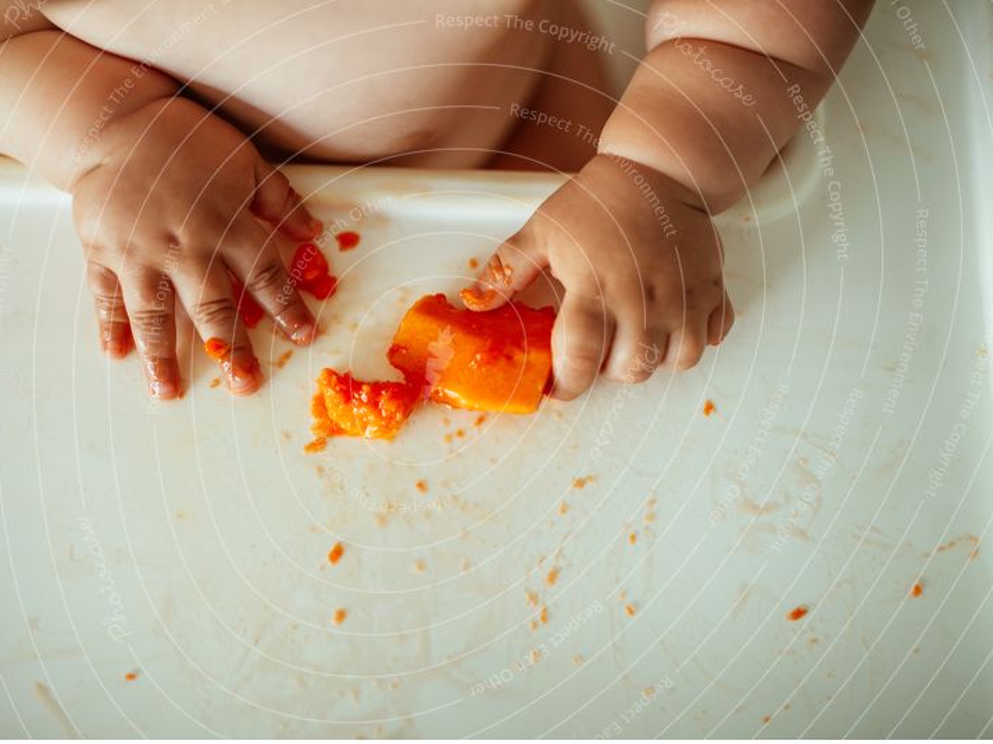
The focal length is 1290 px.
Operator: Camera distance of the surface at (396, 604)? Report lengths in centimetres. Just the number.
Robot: 41.5
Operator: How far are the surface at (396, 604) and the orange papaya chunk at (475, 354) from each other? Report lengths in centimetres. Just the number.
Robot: 8.5
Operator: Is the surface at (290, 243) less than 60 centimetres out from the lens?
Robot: Yes.
